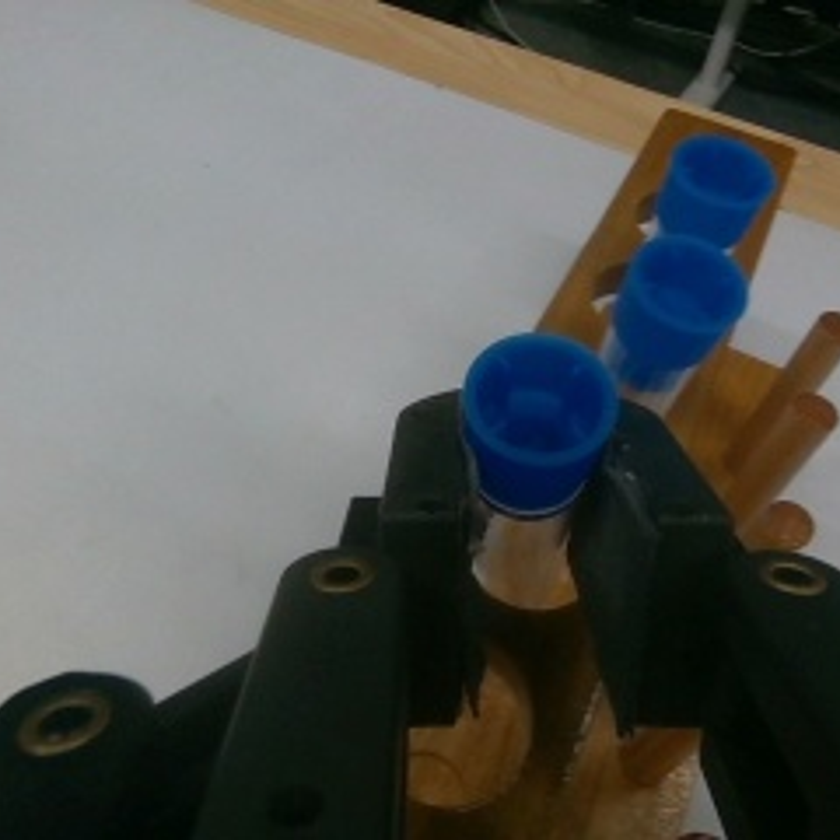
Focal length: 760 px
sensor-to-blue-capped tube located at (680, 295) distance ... 8.6 centimeters
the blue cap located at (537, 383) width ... 1.6 centimeters
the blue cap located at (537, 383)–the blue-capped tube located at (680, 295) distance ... 1.9 centimeters
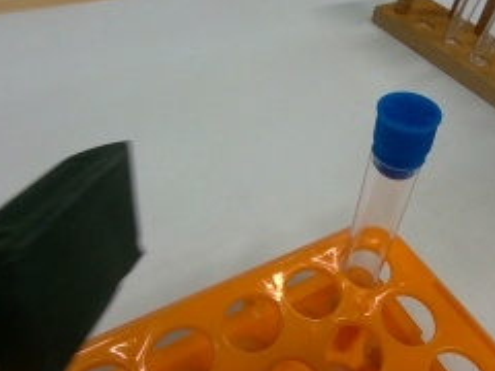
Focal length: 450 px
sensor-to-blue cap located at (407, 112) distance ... 11.5 centimeters
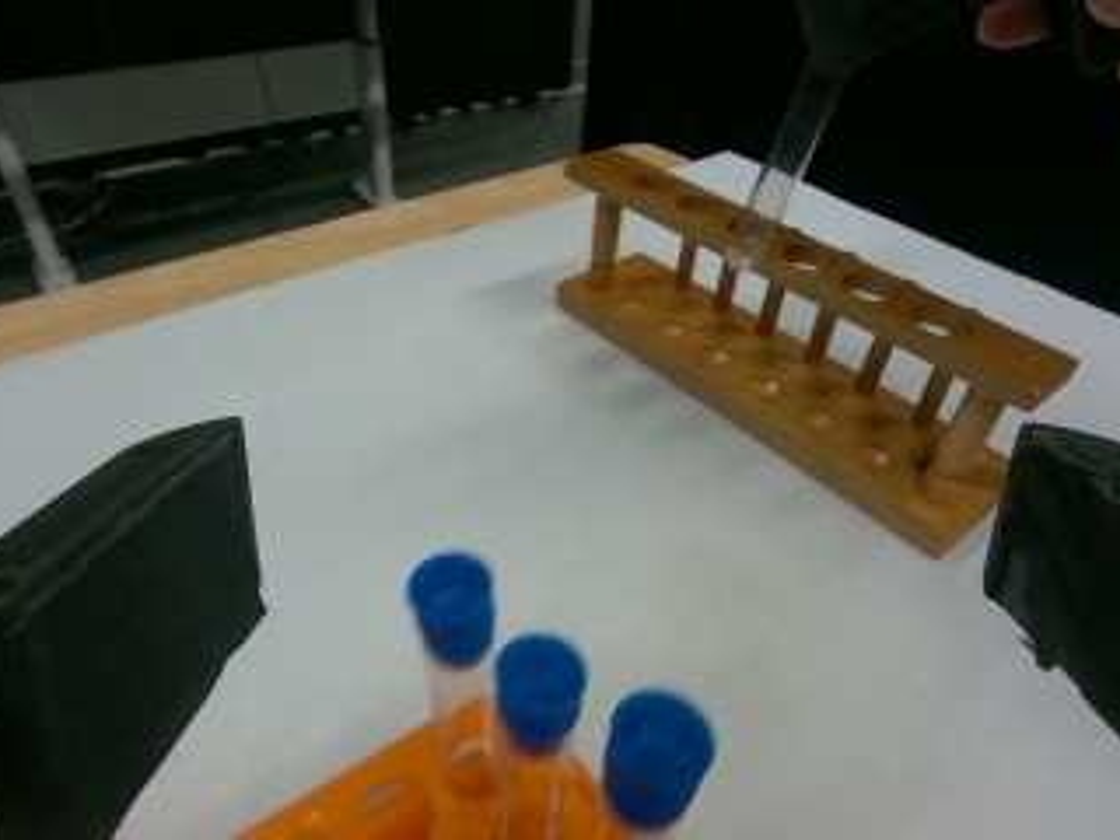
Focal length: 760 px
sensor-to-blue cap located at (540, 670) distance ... 13.2 centimeters
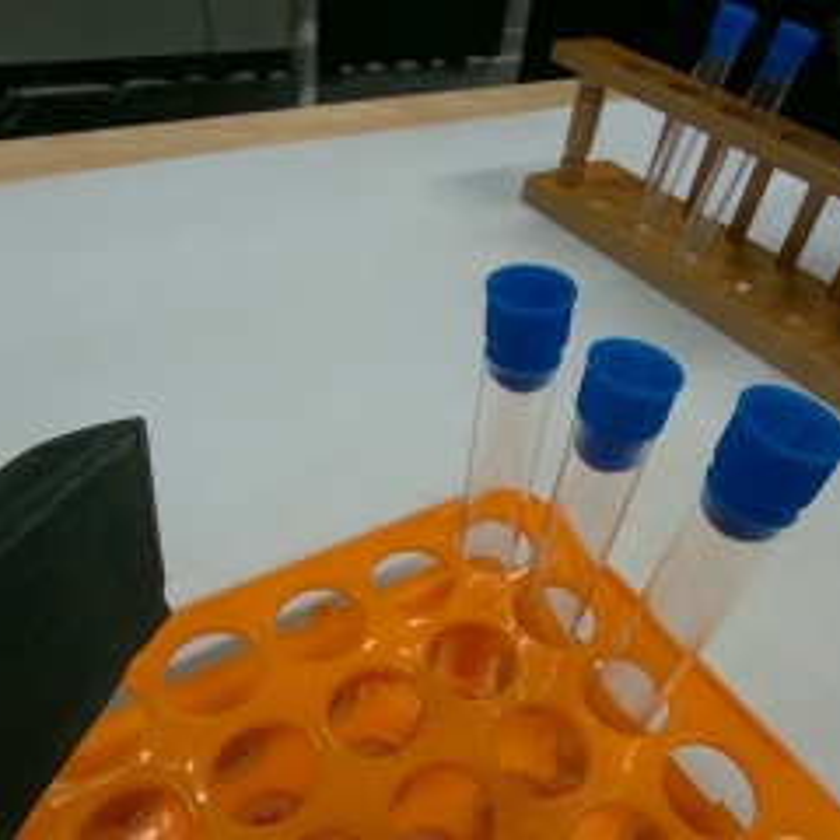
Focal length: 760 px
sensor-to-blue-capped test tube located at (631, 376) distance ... 12.4 centimeters
